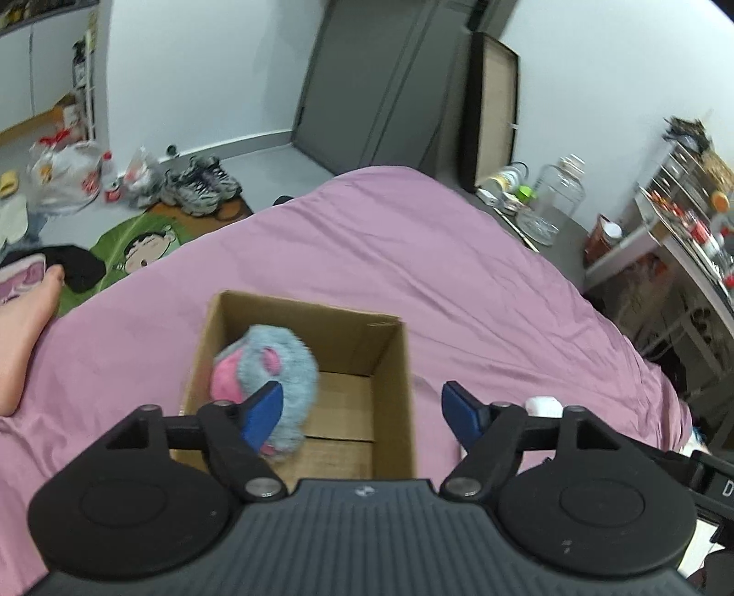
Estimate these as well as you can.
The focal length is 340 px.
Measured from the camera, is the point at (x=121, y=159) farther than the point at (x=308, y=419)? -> Yes.
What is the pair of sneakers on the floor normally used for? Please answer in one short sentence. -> Sneakers are normally worn on the feet for walking or exercise.
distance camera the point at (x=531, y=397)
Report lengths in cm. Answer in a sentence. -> The camera is separated from the point at (x=531, y=397) by 36.0 centimetres.
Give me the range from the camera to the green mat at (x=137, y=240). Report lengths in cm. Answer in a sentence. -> In camera coordinates, the green mat at (x=137, y=240) has a depth of 86.6 centimetres.
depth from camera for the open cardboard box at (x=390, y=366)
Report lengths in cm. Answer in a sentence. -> The distance from the camera to the open cardboard box at (x=390, y=366) is 27.1 centimetres.
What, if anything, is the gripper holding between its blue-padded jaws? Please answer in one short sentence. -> The gripper is not holding anything between its jaws.
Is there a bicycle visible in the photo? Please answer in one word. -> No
